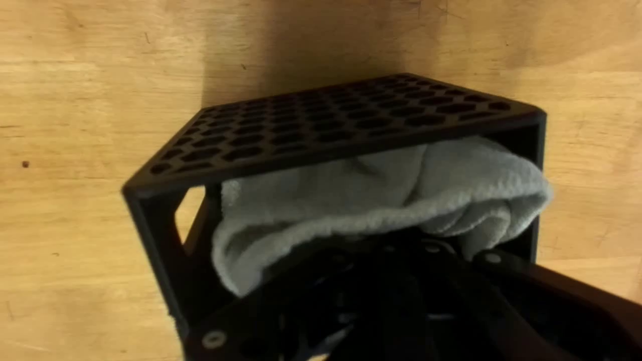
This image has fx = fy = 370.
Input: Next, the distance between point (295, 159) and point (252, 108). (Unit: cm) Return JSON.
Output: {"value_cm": 10.0}
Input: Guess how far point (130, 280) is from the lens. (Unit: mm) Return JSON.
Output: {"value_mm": 271}
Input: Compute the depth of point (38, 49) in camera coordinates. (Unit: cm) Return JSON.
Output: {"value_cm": 21.1}
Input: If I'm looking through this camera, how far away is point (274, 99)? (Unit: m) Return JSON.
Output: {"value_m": 0.224}
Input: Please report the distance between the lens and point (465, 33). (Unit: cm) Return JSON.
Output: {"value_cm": 23.7}
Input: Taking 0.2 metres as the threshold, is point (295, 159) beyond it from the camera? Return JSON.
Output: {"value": false}
